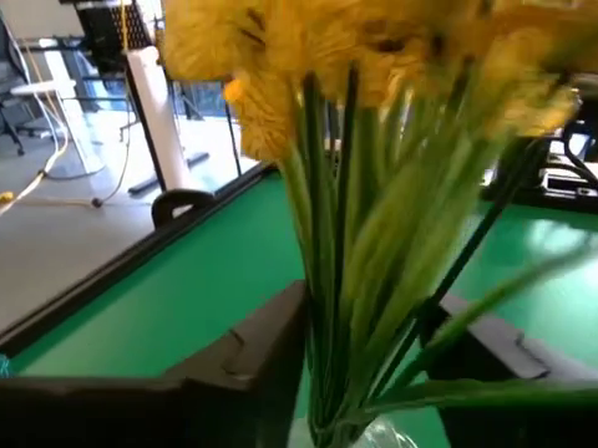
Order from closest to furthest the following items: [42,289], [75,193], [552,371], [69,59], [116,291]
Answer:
[552,371], [116,291], [42,289], [75,193], [69,59]

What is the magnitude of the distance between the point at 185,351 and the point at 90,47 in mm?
2464

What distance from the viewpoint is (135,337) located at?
360mm

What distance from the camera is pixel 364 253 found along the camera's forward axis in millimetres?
83

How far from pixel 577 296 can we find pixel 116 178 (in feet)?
10.64

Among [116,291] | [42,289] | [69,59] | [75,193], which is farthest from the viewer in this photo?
[69,59]

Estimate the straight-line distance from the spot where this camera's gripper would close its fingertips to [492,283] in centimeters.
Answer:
31.2

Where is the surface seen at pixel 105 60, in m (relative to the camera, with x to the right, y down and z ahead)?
(-1.046, -0.889, 2.267)

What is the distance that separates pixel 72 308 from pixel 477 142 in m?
0.42

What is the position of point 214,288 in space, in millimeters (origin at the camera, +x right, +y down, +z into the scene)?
(-83, 64, 409)

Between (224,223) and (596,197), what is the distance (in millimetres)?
452

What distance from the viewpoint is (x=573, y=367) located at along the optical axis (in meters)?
0.06

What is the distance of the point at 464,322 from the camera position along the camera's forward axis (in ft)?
0.24

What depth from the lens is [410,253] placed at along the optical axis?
8.1cm

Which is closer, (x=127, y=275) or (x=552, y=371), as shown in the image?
(x=552, y=371)

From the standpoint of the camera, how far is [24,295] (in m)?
1.95

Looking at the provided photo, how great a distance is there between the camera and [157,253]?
18.75 inches

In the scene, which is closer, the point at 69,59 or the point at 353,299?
the point at 353,299

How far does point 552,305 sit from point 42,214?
3.01 meters

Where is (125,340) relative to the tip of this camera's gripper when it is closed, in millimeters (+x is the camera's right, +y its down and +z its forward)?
(-168, 81, 250)

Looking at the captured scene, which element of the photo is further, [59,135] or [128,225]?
[59,135]

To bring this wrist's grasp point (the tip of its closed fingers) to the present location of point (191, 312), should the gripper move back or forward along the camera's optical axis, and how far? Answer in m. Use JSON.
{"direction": "forward", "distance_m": 0.273}

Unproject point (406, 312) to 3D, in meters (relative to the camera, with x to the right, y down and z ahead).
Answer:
(0.023, 0.019, 0.085)

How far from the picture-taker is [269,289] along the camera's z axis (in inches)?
15.64

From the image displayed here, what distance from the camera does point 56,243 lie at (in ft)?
7.73

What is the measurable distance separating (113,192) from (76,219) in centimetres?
37.9

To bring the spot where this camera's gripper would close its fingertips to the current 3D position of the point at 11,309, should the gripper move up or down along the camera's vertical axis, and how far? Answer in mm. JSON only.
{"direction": "down", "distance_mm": 360}
